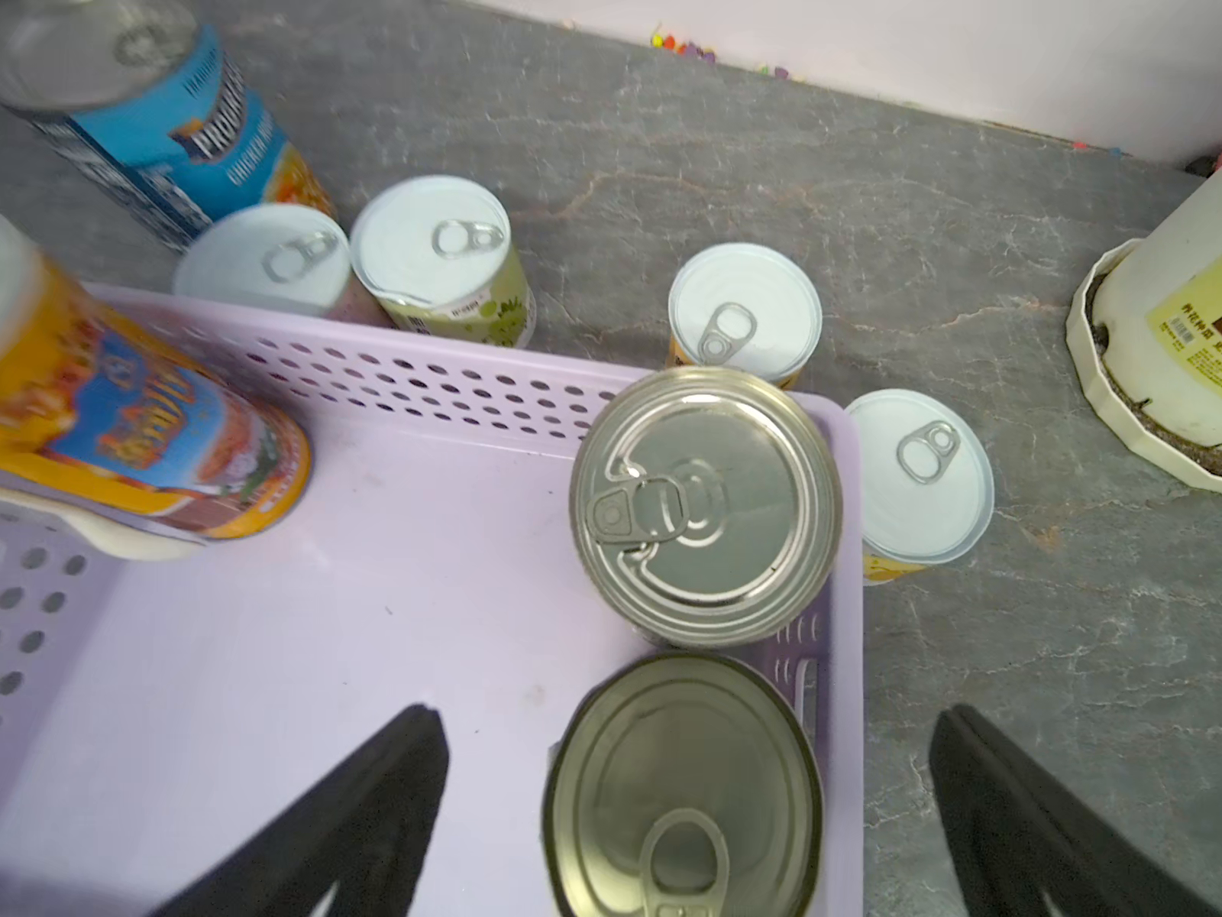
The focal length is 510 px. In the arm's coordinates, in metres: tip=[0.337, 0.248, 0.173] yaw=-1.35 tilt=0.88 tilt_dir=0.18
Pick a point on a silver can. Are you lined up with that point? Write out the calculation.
Silver can: at (681, 795)
Going straight down, the gripper lands at: (675, 723)
Gap right in the picture ~ 0.002 m
Gap up in the picture ~ -0.016 m
Picture right, in the arm's axes = (cos(yaw), sin(yaw)) = (cos(-1.35), sin(-1.35)) = (0.219, -0.976)
Picture up, in the arm's axes = (-sin(yaw), cos(yaw)) = (0.976, 0.219)
Move = gap right * picture right + gap up * picture up = 0.002 * (0.219, -0.976) + (-0.016) * (0.976, 0.219) = (-0.015, -0.005) m
New position = tip + move = (0.337, 0.248) + (-0.015, -0.005) = (0.322, 0.243) m
Distance to move = sqrt((-0.015)**2 + (-0.005)**2) = 0.016 m
Lined up (within 0.02 m)? 0.016 < 0.02, so yes
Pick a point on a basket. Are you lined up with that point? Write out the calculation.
Basket: at (305, 635)
Going straight down, the gripper lands at: (675, 723)
Gap right in the picture ~ -0.167 m
Gap up in the picture ~ 0.027 m
Picture right, in the arm's axes = (cos(yaw), sin(yaw)) = (cos(-1.35), sin(-1.35)) = (0.219, -0.976)
Picture up, in the arm's axes = (-sin(yaw), cos(yaw)) = (0.976, 0.219)
Move = gap right * picture right + gap up * picture up = -0.167 * (0.219, -0.976) + 0.027 * (0.976, 0.219) = (-0.010, 0.169) m
New position = tip + move = (0.337, 0.248) + (-0.010, 0.169) = (0.327, 0.417) m
Distance to move = sqrt((-0.010)**2 + 0.169**2) = 0.169 m
Lined up (within 0.02 m)? 0.169 >= 0.02, so no
